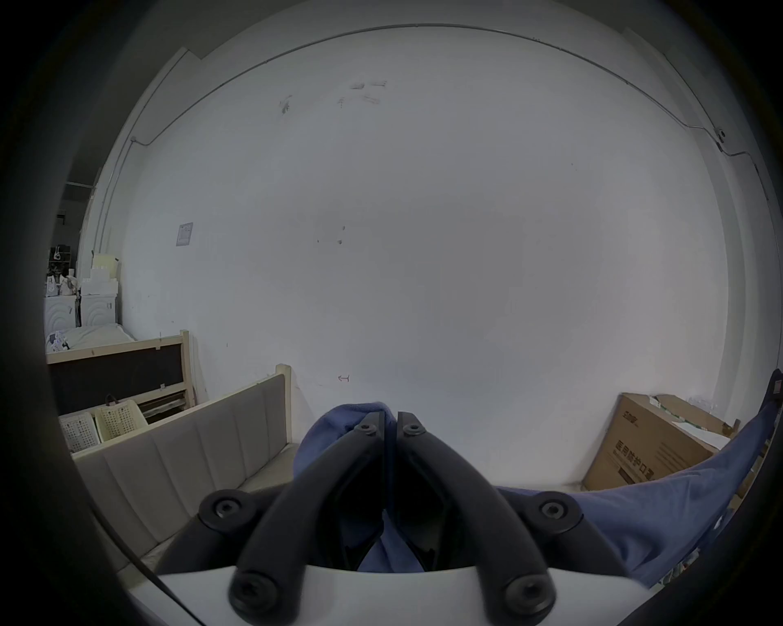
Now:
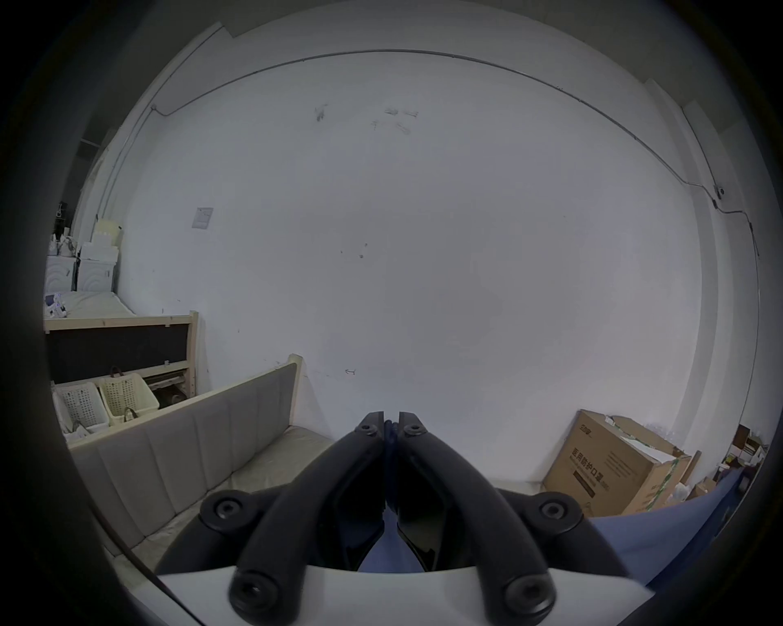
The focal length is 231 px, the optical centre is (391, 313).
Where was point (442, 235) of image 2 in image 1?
[430, 203]
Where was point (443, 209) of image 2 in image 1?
[427, 173]
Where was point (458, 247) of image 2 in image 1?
[451, 214]
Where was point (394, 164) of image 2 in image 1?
[366, 136]
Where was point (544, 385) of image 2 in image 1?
[578, 370]
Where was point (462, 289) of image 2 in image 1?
[463, 263]
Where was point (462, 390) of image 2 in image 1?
[478, 387]
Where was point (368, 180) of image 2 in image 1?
[339, 159]
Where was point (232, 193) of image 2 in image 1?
[208, 204]
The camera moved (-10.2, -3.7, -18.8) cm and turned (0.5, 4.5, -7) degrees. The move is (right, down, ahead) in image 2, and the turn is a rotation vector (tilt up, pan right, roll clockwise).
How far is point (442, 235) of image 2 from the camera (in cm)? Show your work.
In image 1: (430, 203)
Lens distortion: too large to triangulate
Estimated depth: about 101.4 cm
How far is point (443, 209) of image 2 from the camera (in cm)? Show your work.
In image 1: (427, 173)
Lens distortion: too large to triangulate
Estimated depth: about 101.1 cm
